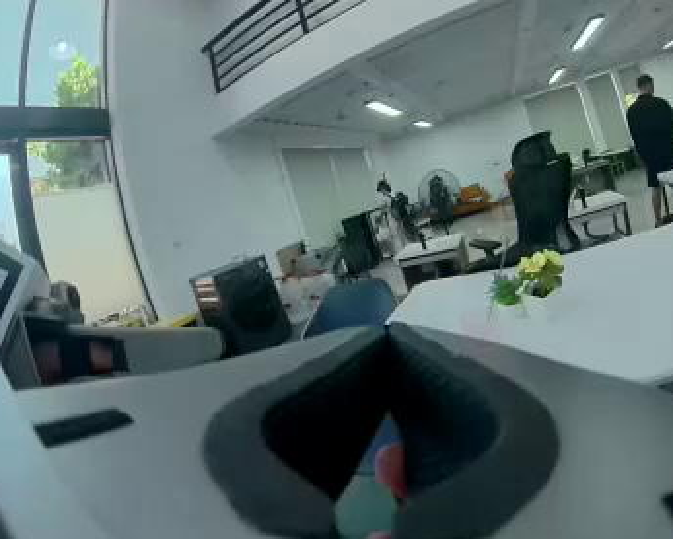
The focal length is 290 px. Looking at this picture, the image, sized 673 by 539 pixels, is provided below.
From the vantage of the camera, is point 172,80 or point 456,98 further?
point 456,98

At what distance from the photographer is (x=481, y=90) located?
13.290ft

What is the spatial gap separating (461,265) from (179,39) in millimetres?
4193

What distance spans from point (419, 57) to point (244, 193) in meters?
2.81

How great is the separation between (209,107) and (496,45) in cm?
382.0

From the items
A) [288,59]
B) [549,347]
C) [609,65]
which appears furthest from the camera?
[609,65]

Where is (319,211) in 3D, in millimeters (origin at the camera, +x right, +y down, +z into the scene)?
(-289, -951, 4865)

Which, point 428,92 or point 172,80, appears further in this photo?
point 428,92

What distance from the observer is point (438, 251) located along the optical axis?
2.38 metres

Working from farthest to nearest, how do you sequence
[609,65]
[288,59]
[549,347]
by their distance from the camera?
[609,65] > [288,59] > [549,347]

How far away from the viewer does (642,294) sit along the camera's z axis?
1.436ft

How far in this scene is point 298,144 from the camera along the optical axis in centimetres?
450.2

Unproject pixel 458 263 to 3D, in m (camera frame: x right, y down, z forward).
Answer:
(1.089, -0.018, 2.546)

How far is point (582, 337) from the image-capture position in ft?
1.50

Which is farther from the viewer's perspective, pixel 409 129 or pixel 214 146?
pixel 409 129

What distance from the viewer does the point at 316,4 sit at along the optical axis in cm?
223.8

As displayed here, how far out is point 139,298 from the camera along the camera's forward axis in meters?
2.98

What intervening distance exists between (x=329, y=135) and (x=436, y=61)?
2.59m

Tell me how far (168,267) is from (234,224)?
3.136 feet

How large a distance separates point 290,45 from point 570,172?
2.71 metres

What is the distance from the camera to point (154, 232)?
284.1cm

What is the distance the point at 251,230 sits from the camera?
3.78 m

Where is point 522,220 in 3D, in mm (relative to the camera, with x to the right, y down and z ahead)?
(922, -203, 1276)
